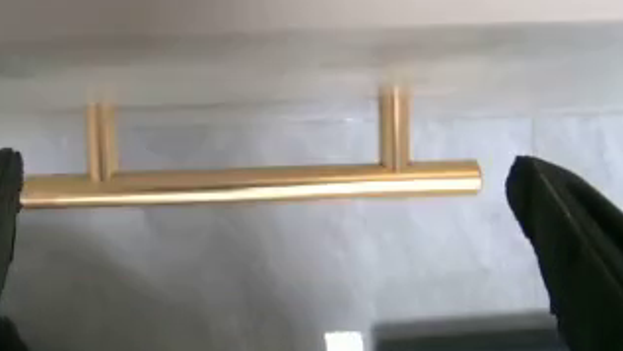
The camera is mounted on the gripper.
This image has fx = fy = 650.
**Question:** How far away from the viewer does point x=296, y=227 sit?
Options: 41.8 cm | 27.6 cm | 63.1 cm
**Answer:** 63.1 cm

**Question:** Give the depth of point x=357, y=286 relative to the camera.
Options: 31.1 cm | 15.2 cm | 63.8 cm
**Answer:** 63.8 cm

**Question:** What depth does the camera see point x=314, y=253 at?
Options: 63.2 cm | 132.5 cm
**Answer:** 63.2 cm

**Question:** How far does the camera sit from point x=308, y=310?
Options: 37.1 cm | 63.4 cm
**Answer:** 63.4 cm

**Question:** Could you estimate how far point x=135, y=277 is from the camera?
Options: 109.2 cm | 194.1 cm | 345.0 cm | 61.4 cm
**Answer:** 61.4 cm

